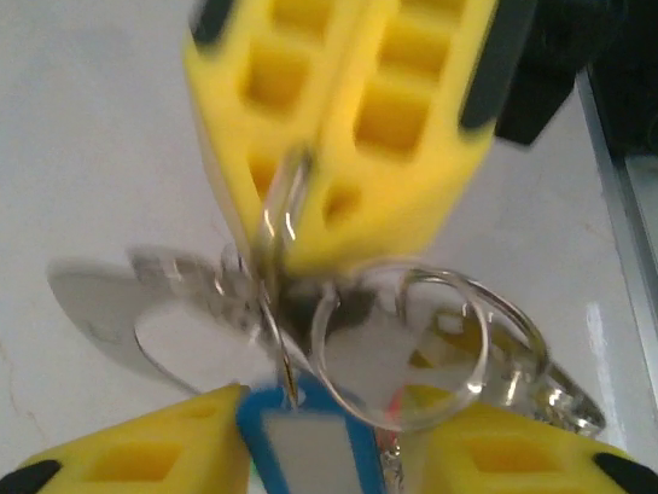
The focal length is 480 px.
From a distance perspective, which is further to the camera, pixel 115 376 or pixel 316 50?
pixel 115 376

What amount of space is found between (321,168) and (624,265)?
10.74 inches

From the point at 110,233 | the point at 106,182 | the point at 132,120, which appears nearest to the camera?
the point at 110,233

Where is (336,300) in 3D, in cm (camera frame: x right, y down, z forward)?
(0.1, 0.8, 7.4)

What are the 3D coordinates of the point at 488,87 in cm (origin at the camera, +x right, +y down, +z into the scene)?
(2.4, -2.4, 7.1)

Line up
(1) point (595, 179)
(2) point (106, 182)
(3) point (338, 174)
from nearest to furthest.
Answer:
1. (3) point (338, 174)
2. (1) point (595, 179)
3. (2) point (106, 182)

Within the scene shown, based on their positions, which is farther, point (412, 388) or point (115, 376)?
point (115, 376)

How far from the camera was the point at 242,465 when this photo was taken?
3.58 inches

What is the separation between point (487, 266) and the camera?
291 mm

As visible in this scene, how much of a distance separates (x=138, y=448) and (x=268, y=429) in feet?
0.070

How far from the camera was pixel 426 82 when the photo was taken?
0.234 feet

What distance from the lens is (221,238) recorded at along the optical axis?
33.7 centimetres

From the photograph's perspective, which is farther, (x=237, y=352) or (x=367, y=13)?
(x=237, y=352)

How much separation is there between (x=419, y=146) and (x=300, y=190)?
19 mm

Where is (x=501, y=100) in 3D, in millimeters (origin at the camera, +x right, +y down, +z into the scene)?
(26, -22, 71)

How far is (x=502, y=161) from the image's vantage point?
13.03 inches

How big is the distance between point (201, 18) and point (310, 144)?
0.088ft

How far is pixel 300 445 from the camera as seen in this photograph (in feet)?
0.274

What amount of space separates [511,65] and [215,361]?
0.255 metres

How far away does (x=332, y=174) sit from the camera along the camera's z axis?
6.8 centimetres

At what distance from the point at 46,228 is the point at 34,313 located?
0.249 ft

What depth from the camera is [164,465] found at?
0.235 ft

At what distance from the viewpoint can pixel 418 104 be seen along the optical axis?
7.1 cm
